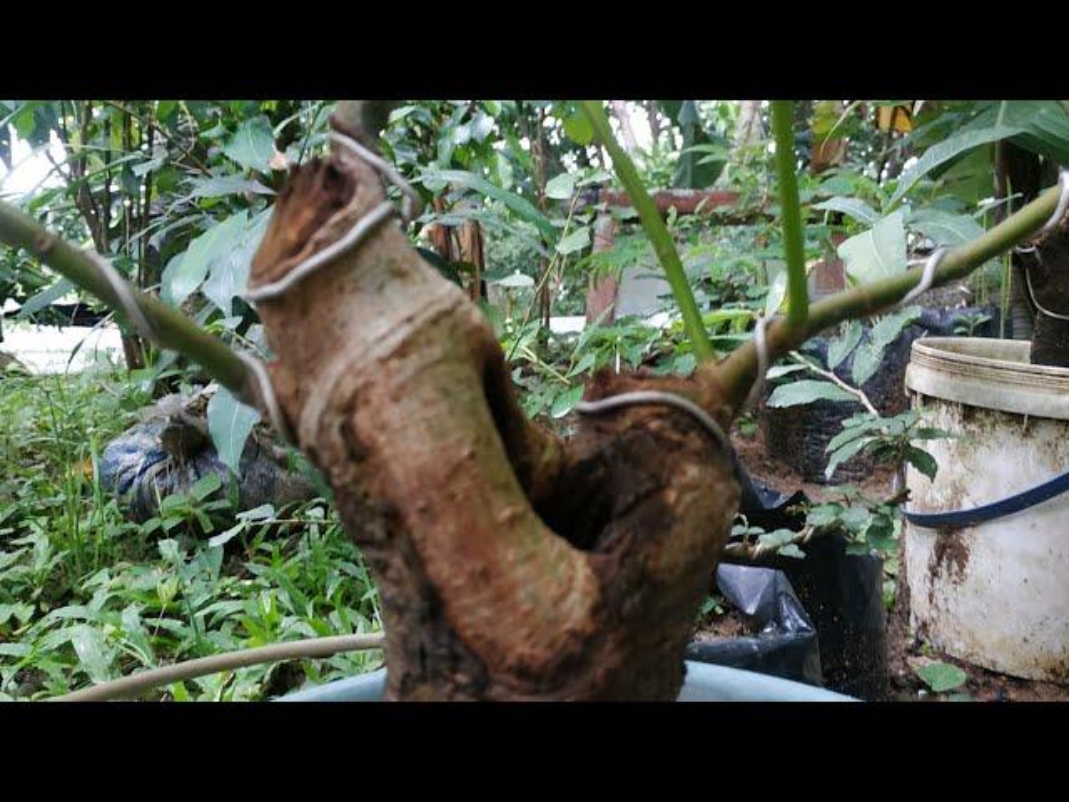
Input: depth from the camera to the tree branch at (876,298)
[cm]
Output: 50.4 centimetres
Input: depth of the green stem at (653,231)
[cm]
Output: 54.0 centimetres
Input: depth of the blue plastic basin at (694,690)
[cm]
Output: 62.0 centimetres
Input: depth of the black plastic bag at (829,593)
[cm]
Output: 112.9 centimetres
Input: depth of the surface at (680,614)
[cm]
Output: 46.6 centimetres
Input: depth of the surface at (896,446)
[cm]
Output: 98.7 centimetres
